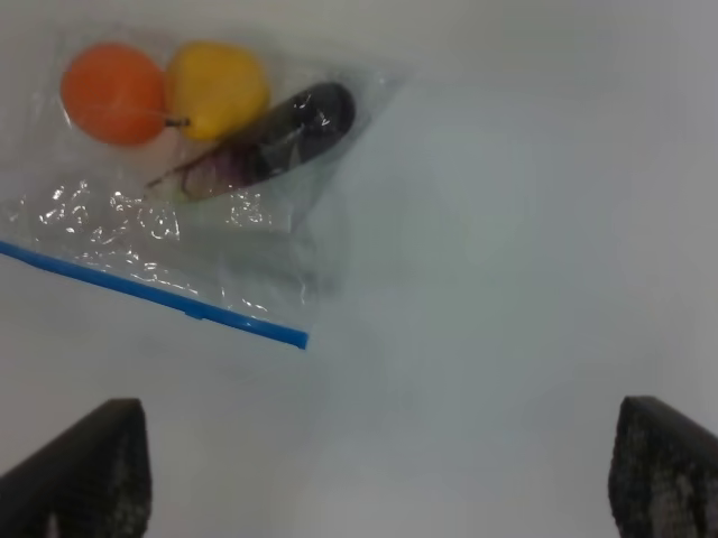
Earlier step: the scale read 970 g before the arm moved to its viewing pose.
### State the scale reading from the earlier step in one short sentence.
The scale read 970 g.

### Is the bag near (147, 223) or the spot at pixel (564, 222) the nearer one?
The spot at pixel (564, 222).

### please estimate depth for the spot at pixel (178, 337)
Around 48.6 centimetres.

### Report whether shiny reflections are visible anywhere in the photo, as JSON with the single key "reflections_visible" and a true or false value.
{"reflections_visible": true}

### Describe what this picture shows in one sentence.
A clear plastic bag holding a round orange-red item, a yellow item and a dark purple eggplant-like item lies on a pale surface, with dark gripper parts at the lower corners.

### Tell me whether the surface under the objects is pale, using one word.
Yes

